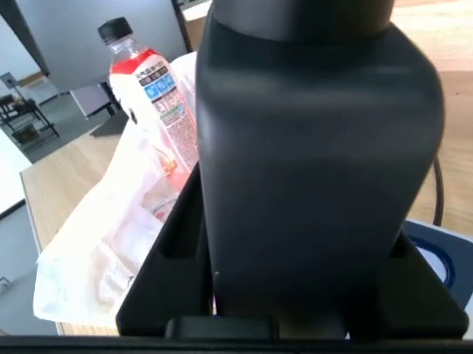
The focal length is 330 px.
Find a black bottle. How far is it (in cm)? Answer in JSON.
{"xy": [320, 96], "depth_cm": 4.7}
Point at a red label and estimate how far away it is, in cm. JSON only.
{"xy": [125, 68], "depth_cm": 33.5}
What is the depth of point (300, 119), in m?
0.048
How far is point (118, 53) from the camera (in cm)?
34.0
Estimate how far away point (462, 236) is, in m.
0.161
